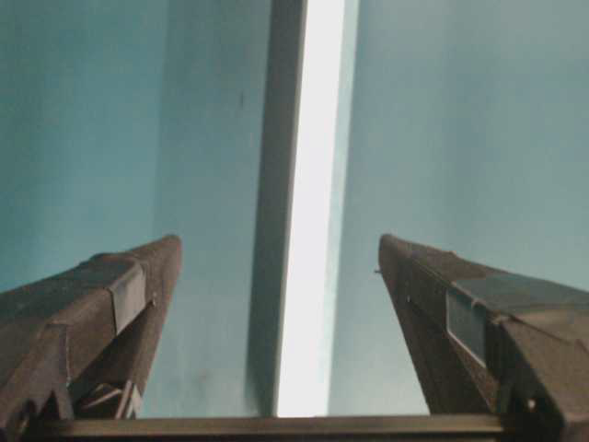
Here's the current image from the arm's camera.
The image puts the surface at [70, 253] at a depth of 11.4 inches.
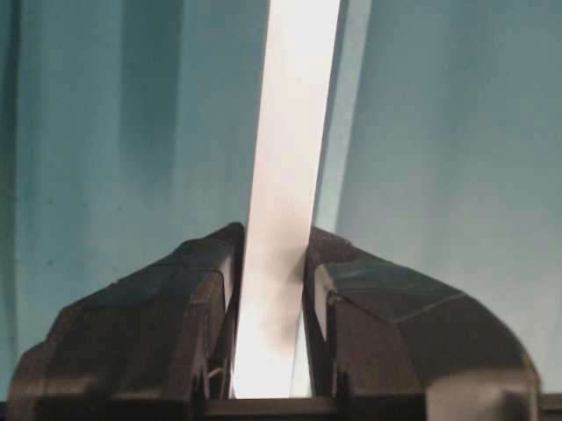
The image puts the surface at [57, 37] at a depth of 12.1 inches.
